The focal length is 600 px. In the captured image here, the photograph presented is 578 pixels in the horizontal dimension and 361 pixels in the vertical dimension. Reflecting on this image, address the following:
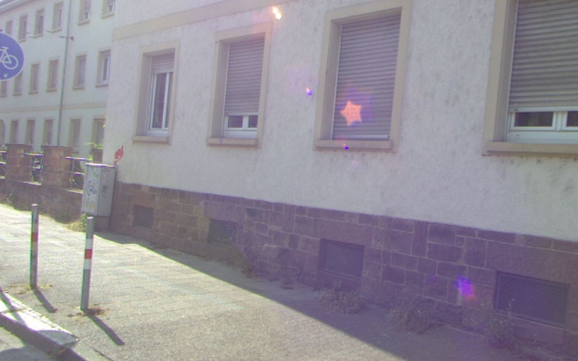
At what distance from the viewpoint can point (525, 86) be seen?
19.3 ft

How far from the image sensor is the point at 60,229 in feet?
41.3

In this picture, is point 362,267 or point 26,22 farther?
point 26,22

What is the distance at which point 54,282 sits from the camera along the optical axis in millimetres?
7476

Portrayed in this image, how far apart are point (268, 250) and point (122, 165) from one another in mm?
5146

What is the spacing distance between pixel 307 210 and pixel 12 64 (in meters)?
4.16

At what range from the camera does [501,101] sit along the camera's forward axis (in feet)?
19.6

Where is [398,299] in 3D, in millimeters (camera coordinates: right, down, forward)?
(1272, 1327, 6741)

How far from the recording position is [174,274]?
27.8 ft

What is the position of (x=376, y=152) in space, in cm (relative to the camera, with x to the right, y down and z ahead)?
(109, -33, 723)

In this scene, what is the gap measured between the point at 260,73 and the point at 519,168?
4894 millimetres

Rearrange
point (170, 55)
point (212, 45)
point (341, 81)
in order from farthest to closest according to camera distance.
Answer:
point (170, 55) > point (212, 45) > point (341, 81)

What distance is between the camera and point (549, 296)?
5.33m

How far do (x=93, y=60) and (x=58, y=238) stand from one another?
2015cm

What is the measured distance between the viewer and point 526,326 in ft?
17.9

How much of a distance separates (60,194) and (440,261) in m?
11.2

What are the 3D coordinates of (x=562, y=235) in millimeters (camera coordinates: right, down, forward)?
(2573, 488, 5289)

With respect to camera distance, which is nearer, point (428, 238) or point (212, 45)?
point (428, 238)

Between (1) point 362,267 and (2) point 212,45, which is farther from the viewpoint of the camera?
(2) point 212,45

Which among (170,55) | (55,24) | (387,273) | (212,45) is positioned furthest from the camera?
(55,24)

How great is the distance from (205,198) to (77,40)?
24151 mm

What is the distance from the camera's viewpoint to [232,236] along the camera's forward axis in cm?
944

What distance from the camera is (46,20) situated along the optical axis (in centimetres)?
3526
